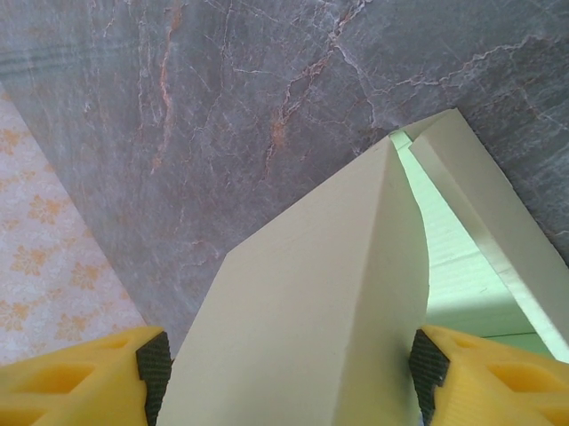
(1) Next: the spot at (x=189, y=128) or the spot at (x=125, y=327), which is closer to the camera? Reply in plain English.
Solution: Between the spot at (x=189, y=128) and the spot at (x=125, y=327), the one closer to the camera is the spot at (x=189, y=128).
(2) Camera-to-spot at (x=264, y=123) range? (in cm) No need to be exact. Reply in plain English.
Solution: The distance from the camera to the spot at (x=264, y=123) comes out to 20 cm.
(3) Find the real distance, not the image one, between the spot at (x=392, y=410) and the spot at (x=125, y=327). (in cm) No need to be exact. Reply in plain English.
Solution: Going straight from the spot at (x=392, y=410) to the spot at (x=125, y=327) covers 73 cm.
